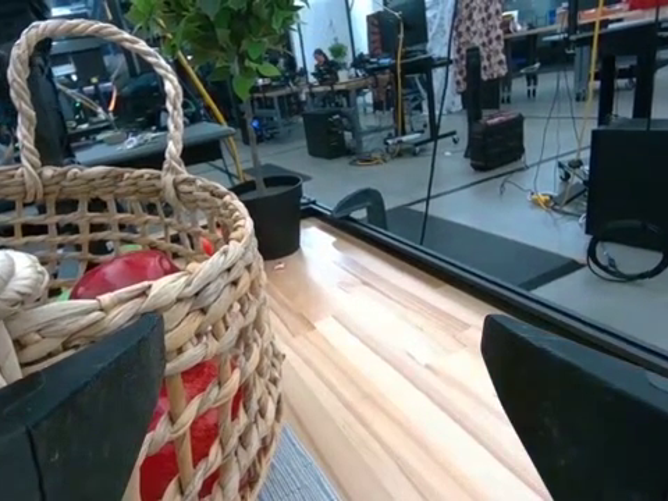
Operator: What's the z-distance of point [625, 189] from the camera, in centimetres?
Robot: 251.7 centimetres
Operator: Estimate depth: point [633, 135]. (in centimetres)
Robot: 243.0 centimetres
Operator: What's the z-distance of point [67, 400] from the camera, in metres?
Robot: 0.063 metres
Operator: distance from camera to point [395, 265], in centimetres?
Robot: 56.1 centimetres
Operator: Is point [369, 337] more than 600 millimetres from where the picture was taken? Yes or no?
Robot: No
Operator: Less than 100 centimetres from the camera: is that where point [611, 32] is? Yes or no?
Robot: No
